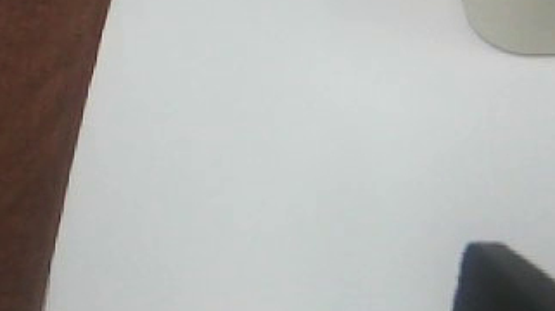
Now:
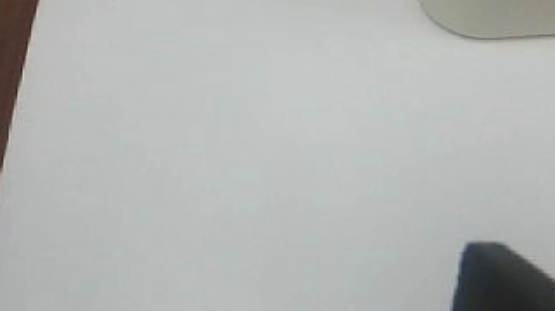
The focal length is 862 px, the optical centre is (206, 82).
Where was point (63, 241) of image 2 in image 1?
[126, 222]
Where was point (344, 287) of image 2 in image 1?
[376, 280]
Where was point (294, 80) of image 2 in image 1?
[342, 86]
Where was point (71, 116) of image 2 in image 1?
[137, 109]
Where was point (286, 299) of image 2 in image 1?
[323, 288]
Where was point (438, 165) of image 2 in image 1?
[471, 173]
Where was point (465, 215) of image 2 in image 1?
[493, 221]
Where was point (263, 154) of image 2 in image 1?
[309, 154]
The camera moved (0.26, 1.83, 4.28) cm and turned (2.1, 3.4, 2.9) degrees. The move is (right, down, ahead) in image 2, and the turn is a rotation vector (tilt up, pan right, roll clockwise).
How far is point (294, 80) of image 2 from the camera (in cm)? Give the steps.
In image 1: (342, 86)
Lens distortion: small
Without the rotation = (342, 86) rotated by (-2.1, -3.4, -2.9) degrees = (291, 112)
Disparity in y = 112 − 80 = 32 px
Pixels from centre = 112 − 82 = 30 px
Depth = (focal length × move down − pixels from centre × move ahead) ÷ disparity = (862 × 1.83 − 30 × 4.28) ÷ 32 = (1577.46 − 128.4) ÷ 32 = 1449.06 ÷ 32 = 45.3 cm
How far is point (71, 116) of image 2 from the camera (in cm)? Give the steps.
In image 1: (137, 109)
Lens distortion: small
Without the rotation = (137, 109) rotated by (-2.1, -3.4, -2.9) degrees = (87, 146)
Disparity in y = 146 − 116 = 30 px
Pixels from centre = 146 − 82 = 64 px
Depth = (focal length × move down − pixels from centre × move ahead) ÷ disparity = (862 × 1.83 − 64 × 4.28) ÷ 30 = (1577.46 − 273.92) ÷ 30 = 1303.54 ÷ 30 = 43.5 cm
